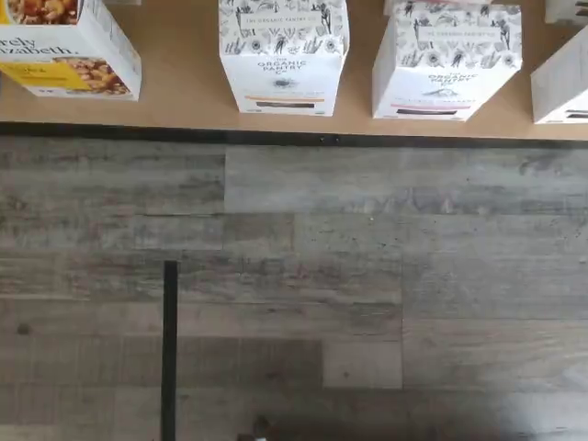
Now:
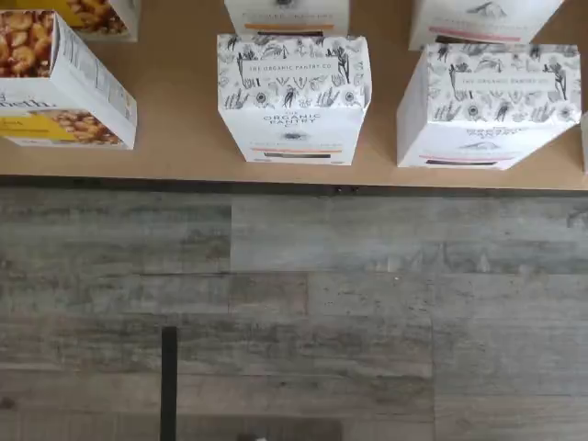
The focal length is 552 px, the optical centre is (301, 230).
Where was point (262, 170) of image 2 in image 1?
[254, 120]
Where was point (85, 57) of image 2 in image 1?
[103, 12]
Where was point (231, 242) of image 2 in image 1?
[225, 186]
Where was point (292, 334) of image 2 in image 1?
[280, 268]
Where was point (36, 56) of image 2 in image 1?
[65, 7]
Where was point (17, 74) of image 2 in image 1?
[49, 22]
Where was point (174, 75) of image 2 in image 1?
[174, 34]
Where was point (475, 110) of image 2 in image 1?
[435, 58]
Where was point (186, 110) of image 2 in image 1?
[186, 66]
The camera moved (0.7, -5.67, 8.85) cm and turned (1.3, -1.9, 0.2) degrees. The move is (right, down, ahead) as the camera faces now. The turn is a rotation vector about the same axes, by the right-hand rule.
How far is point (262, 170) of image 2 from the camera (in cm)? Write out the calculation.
Same point in image 1: (254, 120)
Lens distortion: small
With the camera's turn undone = (254, 120) rotated by (-1.3, 1.9, -0.2) degrees = (272, 133)
Shift in y = 133 - 170 = -37 px
Pixels from centre = 133 - 230 = -97 px
Depth = (focal length · move down - pixels from centre · move ahead) / shift = (552 · (-5.67) - (-97) · 8.85) / (-37) = (-3129.84 - (-858.45)) / (-37) = -2271.39 / (-37) = 61.4 cm
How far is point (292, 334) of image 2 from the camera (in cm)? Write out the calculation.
Same point in image 1: (280, 268)
Lens distortion: small
With the camera's turn undone = (280, 268) rotated by (-1.3, 1.9, -0.2) degrees = (298, 281)
Shift in y = 281 - 334 = -53 px
Pixels from centre = 281 - 230 = 51 px
Depth = (focal length · move down - pixels from centre · move ahead) / shift = (552 · (-5.67) - 51 · 8.85) / (-53) = (-3129.84 - 451.35) / (-53) = -3581.19 / (-53) = 67.6 cm
